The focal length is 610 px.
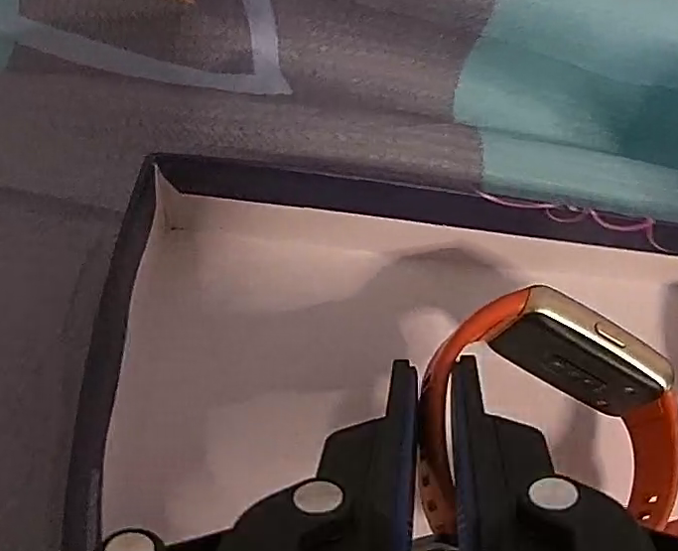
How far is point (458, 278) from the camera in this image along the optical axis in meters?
0.160

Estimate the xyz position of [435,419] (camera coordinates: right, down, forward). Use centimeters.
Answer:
(1.8, 2.7, 11.2)

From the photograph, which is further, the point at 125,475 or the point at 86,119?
the point at 86,119

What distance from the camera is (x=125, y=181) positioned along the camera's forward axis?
0.518ft

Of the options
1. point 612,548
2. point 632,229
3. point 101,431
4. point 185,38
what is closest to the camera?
point 612,548

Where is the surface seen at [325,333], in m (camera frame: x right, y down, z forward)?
(-0.004, 0.014, 0.150)

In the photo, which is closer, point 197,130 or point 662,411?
point 662,411

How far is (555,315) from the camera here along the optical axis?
0.406 ft

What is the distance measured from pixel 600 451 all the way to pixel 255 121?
0.436ft

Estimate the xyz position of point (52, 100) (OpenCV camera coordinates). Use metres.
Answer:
(-0.088, -0.050, 0.164)

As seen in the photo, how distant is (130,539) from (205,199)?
88 mm

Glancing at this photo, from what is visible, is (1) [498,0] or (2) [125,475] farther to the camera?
(1) [498,0]

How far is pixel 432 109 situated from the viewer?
21.7 cm

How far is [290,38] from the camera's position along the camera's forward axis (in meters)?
0.201

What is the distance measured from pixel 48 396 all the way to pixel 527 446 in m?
0.106

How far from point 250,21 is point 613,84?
0.133 m

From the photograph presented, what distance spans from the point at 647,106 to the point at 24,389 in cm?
22.7

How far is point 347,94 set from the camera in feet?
0.691

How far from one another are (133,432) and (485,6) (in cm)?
16.2

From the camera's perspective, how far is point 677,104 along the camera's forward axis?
203 millimetres

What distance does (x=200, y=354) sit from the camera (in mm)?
142

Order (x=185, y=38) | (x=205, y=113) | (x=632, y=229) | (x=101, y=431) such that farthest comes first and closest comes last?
(x=185, y=38)
(x=205, y=113)
(x=632, y=229)
(x=101, y=431)

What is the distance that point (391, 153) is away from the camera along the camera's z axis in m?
0.169
